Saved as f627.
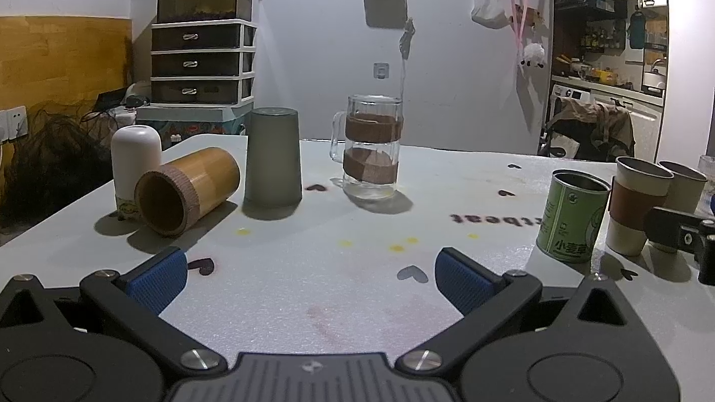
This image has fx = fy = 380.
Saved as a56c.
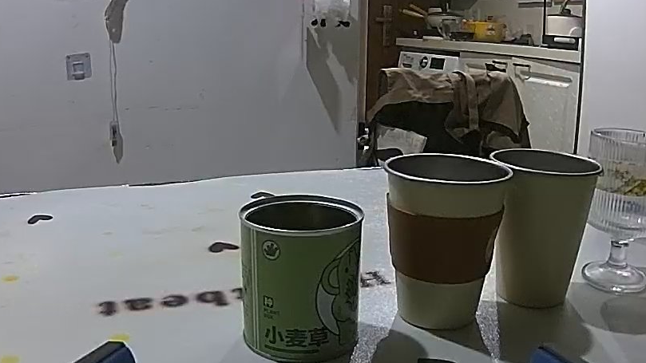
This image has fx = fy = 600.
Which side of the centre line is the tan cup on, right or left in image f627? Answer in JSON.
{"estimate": "left"}
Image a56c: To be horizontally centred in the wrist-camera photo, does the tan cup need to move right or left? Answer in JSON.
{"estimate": "left"}
